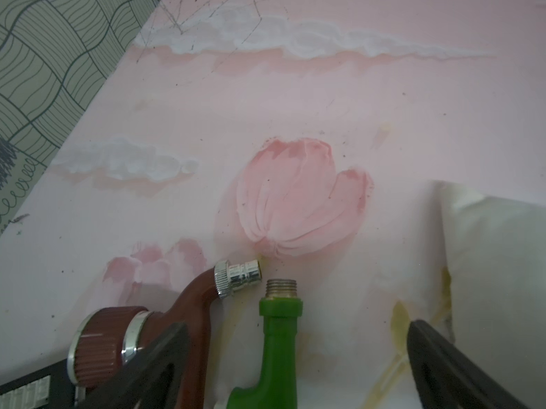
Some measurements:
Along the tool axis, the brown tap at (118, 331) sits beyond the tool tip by 0.022 meters.
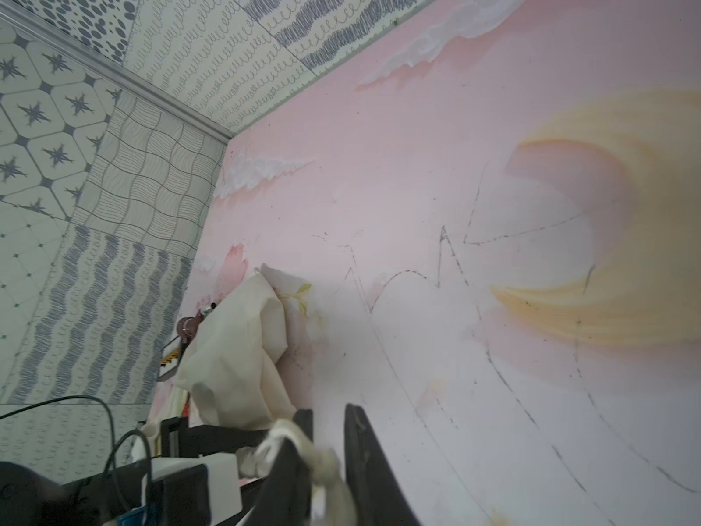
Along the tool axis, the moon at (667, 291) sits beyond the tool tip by 0.069 meters.
